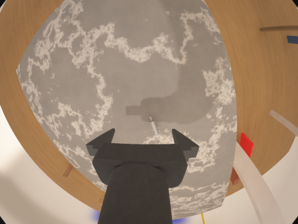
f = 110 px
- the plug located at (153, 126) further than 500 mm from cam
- No
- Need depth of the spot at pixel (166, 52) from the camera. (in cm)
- 17.9 cm
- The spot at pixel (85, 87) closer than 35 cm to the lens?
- Yes
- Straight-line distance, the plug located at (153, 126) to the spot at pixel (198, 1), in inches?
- 10.9 in
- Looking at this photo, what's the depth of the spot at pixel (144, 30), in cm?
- 16.3 cm
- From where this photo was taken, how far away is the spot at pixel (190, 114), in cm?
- 22.9 cm
